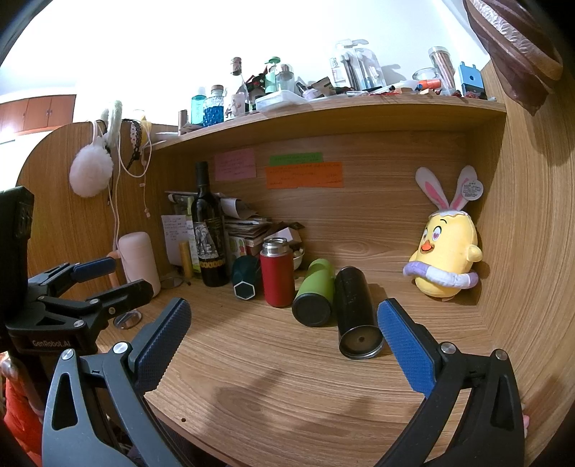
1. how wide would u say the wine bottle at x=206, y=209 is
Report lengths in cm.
6.9cm.
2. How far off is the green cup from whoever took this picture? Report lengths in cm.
34.1cm.
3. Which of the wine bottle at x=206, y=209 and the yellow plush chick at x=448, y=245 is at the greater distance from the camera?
The wine bottle.
